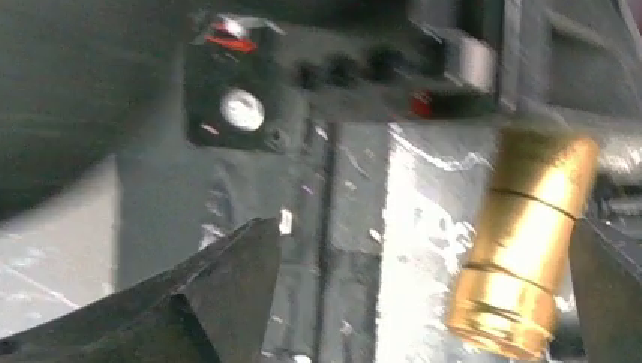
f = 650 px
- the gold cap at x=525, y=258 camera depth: 162 millimeters
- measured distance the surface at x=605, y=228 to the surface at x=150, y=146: 306 millimeters
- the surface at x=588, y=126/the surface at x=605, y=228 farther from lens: The surface at x=588, y=126
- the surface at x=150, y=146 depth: 388 millimeters
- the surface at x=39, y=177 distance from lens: 69 millimeters
